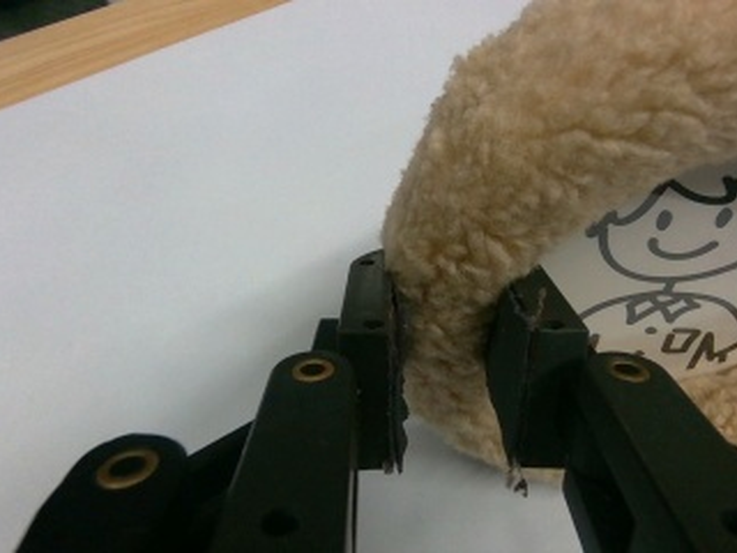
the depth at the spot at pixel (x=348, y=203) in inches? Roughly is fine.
8in
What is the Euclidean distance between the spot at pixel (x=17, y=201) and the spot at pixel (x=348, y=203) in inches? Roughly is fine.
5in
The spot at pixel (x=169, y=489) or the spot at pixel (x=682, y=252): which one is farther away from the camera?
the spot at pixel (x=682, y=252)
